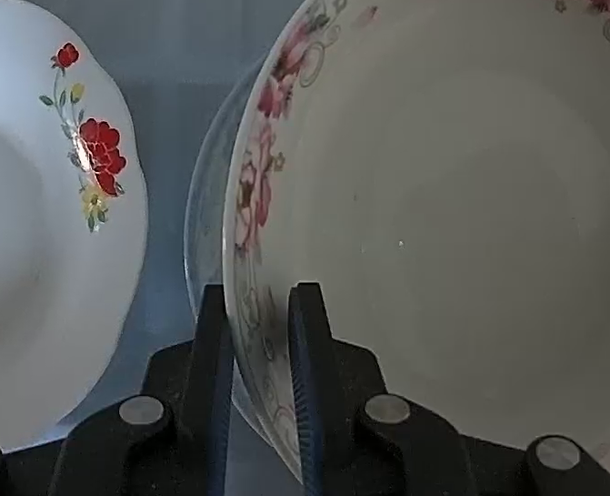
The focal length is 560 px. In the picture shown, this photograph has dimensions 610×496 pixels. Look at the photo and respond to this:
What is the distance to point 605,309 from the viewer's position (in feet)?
0.551

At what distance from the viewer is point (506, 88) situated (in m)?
0.159

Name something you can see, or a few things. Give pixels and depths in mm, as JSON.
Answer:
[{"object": "pink-flowered plate", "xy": [478, 186], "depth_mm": 160}]

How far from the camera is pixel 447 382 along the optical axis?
0.160 meters

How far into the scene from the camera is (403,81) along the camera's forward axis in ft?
0.490

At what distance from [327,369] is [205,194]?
0.389ft

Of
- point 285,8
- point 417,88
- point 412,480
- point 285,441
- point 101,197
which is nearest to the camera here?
point 412,480

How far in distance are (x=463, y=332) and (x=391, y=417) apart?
0.088 m

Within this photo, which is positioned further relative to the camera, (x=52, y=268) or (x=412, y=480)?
(x=52, y=268)

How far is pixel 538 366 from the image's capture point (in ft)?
0.543

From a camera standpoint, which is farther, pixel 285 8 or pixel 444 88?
pixel 285 8

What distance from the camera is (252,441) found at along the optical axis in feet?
0.623

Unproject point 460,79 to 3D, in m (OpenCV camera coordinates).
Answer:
(0.046, -0.048, 0.154)

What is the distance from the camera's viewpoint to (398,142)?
0.497ft

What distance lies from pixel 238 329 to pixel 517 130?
106 millimetres

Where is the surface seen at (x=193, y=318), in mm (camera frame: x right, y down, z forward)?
(-39, 26, 194)

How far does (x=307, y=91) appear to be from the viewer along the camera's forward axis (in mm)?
133

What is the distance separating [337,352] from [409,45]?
0.092 metres
